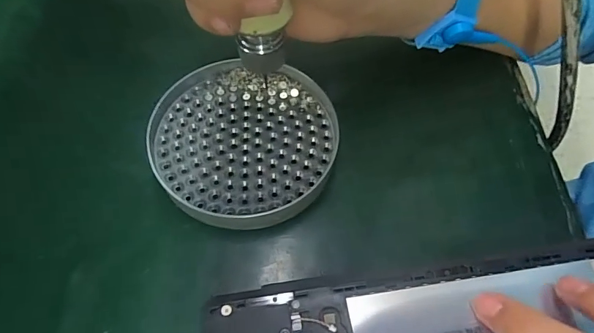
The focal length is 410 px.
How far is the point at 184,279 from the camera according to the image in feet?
0.743

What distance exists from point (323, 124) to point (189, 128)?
0.284 ft

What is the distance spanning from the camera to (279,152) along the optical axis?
10.02 inches

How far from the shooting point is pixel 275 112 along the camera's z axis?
269 mm

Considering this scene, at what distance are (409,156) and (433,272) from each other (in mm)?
87

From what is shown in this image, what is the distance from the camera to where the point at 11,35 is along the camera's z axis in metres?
0.310

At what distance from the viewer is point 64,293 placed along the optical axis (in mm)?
220

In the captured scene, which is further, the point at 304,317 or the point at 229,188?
the point at 229,188

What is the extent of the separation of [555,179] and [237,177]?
20.2 cm

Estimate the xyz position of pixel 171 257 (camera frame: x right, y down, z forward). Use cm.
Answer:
(-7.1, 5.2, 23.3)

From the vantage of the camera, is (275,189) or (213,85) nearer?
(275,189)

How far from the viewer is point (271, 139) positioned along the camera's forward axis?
0.259m

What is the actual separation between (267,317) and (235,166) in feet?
0.309

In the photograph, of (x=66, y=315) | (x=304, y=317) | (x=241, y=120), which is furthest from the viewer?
(x=241, y=120)

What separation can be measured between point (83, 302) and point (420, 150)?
8.71 inches

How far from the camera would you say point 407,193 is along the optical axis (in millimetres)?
257

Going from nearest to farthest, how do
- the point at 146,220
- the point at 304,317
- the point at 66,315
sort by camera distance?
1. the point at 304,317
2. the point at 66,315
3. the point at 146,220

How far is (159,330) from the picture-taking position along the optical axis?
0.213 meters

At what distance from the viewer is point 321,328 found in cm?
18.9

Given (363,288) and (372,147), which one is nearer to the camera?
(363,288)

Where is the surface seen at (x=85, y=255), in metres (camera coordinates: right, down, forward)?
(-0.119, 0.050, 0.230)

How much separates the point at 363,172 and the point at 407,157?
0.105 ft

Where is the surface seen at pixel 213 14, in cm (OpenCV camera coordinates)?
(-3.8, -7.0, 18.8)
